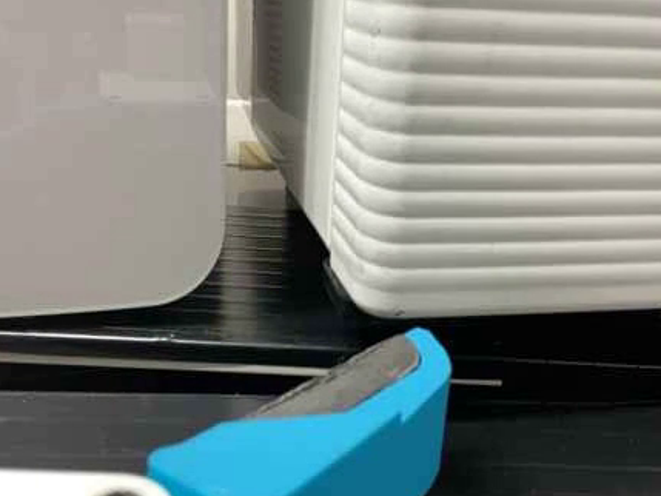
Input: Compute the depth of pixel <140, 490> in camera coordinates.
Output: around 7.8 centimetres
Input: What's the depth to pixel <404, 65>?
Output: around 21.6 centimetres
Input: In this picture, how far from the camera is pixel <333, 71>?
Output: around 26.3 centimetres
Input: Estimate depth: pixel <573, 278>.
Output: around 25.9 centimetres
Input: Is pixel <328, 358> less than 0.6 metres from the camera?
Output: yes
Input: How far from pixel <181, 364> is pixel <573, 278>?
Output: around 16.3 centimetres
